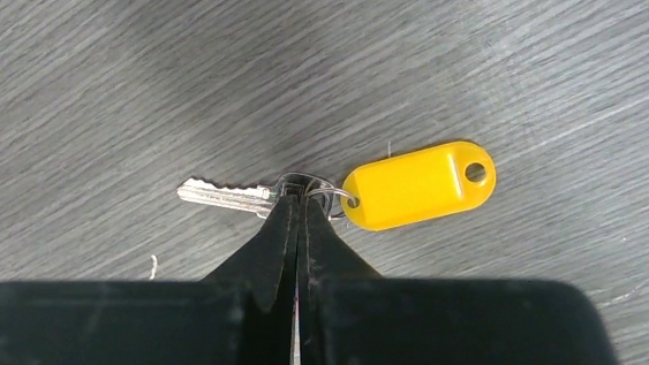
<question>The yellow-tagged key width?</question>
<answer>The real width of the yellow-tagged key is roughly 22 mm.</answer>
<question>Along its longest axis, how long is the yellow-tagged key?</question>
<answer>At full length, the yellow-tagged key measures close to 50 mm.</answer>
